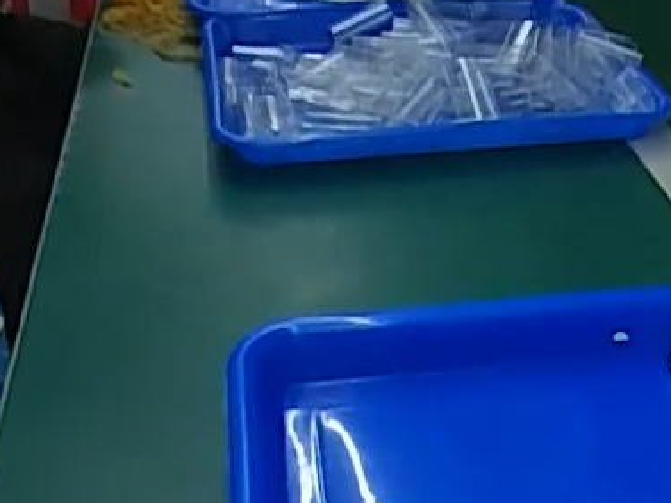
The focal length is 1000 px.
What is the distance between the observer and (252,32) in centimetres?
86.1

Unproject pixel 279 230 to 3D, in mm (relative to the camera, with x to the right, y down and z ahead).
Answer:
(-35, -13, 674)

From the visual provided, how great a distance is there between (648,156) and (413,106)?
184 mm

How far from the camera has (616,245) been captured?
0.675 m

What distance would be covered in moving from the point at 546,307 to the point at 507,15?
0.477 metres

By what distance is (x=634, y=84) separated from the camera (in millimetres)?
782

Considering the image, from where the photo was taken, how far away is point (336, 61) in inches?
31.13

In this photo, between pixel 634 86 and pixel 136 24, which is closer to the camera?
pixel 634 86

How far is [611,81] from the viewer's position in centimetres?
77.4

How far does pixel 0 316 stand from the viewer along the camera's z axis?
930 mm

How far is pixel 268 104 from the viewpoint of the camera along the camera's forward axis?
0.780m

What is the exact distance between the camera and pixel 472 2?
0.884 meters

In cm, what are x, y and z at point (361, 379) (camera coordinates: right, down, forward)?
(1.2, 5.8, 46.1)

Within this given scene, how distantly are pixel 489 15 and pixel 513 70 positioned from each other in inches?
4.08

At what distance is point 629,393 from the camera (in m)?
0.468

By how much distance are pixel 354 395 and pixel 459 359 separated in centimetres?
5.2

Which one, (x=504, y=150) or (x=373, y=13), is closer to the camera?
(x=504, y=150)

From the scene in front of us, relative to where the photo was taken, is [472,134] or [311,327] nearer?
[311,327]

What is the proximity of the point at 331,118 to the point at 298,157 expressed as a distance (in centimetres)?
4.8

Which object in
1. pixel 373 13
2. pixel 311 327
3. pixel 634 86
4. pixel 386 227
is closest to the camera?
pixel 311 327

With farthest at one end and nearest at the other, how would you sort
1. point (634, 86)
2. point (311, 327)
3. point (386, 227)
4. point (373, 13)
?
1. point (373, 13)
2. point (634, 86)
3. point (386, 227)
4. point (311, 327)

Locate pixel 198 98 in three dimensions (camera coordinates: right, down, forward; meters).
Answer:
(-0.101, -0.116, 0.808)

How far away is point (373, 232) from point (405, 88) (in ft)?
0.498
